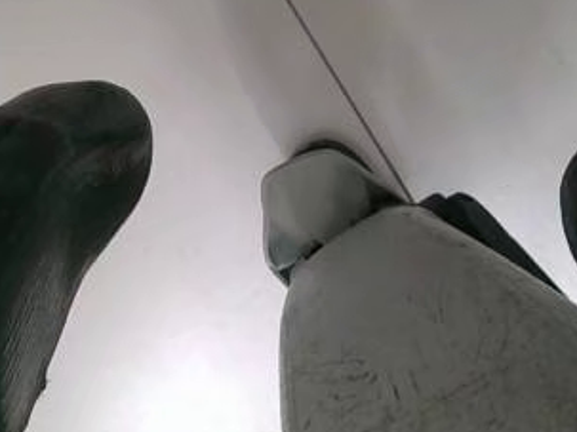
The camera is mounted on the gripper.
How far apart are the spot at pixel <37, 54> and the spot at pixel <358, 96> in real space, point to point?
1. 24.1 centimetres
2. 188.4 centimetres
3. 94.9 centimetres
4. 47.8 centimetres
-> 1.
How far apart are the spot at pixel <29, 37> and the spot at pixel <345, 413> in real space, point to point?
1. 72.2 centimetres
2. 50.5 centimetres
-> 2.
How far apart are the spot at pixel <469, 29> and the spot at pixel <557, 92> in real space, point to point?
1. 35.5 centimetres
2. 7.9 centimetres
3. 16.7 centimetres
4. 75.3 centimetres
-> 2.
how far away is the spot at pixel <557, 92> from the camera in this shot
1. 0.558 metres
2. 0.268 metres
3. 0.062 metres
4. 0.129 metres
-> 1.
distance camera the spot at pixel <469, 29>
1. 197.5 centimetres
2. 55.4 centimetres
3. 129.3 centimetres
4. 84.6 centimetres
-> 2.
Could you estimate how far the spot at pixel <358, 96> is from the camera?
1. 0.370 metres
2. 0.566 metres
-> 2.
